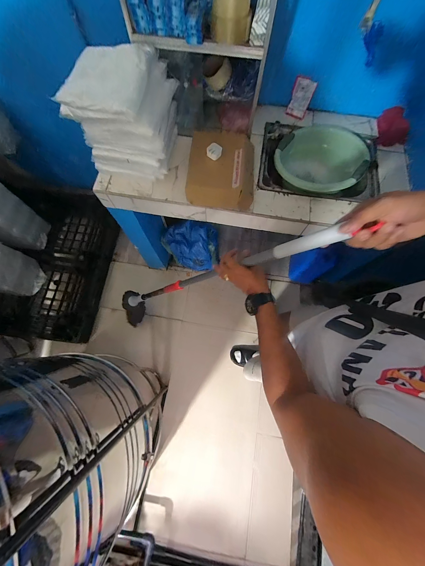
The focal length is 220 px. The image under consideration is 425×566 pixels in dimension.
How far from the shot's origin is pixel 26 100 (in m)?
1.157

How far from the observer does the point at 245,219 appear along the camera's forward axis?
862 mm

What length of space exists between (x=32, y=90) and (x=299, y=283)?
1.912 m

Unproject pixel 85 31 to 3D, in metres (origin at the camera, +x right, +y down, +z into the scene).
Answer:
(-0.517, -1.026, 0.880)

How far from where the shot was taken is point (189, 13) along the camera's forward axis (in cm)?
57.4

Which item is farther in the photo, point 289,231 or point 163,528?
point 163,528

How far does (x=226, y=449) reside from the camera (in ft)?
5.218

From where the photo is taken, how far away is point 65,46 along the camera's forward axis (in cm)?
94.6

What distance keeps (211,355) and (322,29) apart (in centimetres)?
189.9

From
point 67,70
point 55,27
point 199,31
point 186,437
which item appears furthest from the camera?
point 186,437

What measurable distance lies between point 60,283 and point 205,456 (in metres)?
1.561

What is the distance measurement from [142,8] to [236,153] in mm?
442

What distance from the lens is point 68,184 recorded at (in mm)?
1593

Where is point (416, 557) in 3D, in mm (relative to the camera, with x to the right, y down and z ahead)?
(118, 158, 124)

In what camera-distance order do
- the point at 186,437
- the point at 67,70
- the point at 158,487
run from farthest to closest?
1. the point at 186,437
2. the point at 158,487
3. the point at 67,70

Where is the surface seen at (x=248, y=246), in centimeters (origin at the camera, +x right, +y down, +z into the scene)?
(29.7, -30.2, 175.9)

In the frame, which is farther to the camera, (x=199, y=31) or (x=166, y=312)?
(x=166, y=312)

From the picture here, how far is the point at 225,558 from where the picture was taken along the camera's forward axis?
1.113m

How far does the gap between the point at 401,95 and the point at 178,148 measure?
2.969 feet

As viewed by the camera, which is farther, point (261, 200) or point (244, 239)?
point (244, 239)

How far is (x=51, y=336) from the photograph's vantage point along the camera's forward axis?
1.341 metres

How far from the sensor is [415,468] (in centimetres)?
14.6

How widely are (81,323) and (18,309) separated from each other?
37.3cm
